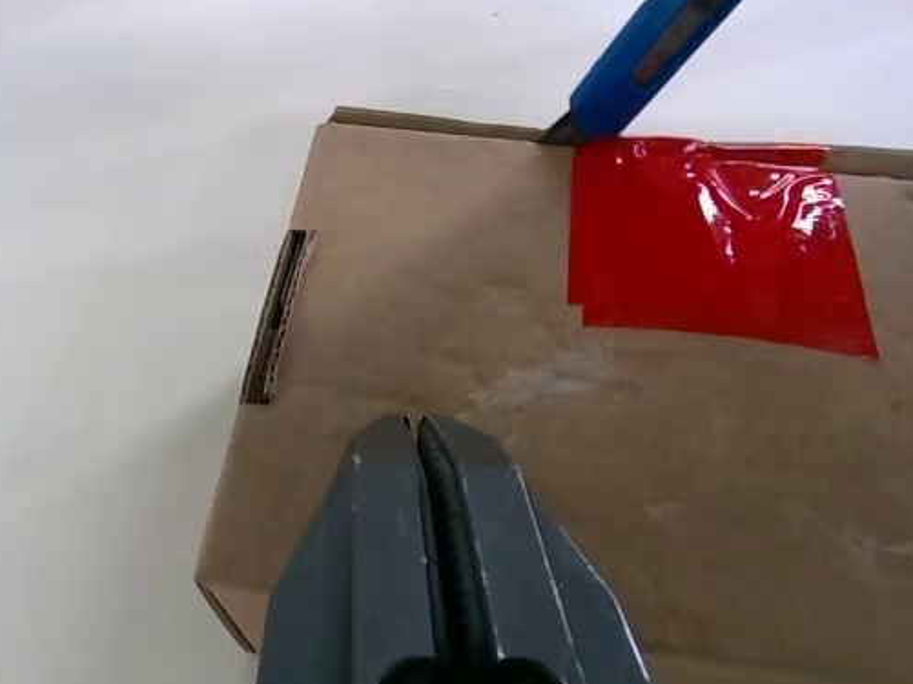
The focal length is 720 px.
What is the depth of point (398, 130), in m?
0.14
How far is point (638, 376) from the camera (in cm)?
10.6
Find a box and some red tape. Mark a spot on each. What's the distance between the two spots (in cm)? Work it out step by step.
Box: pixel (753, 491), depth: about 9.5 cm
Red tape: pixel (697, 236), depth: about 11.8 cm
Difference in the image plane: about 3.9 cm
Depth difference = 11.8 - 9.5 = 2.3 cm
Distance = sqrt(difference in the image plane^2 + depth difference^2) = sqrt(3.9^2 + 2.3^2) = 4.5 cm
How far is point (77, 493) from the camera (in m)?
0.15
